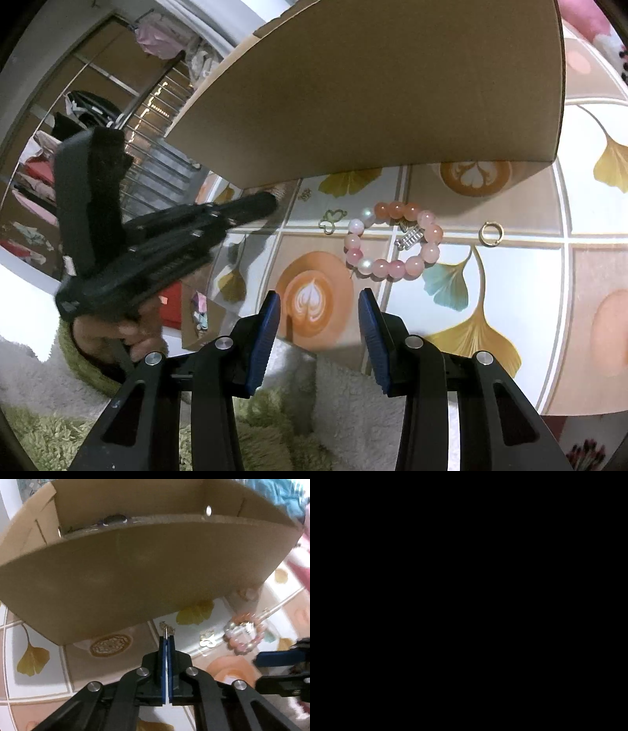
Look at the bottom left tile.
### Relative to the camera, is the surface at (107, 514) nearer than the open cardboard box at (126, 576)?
no

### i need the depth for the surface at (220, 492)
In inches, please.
8.4 in

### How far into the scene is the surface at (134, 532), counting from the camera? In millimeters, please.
61 mm

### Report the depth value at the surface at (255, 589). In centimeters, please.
19.4 cm

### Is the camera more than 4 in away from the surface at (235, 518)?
yes

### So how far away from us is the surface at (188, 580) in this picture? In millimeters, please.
114 mm

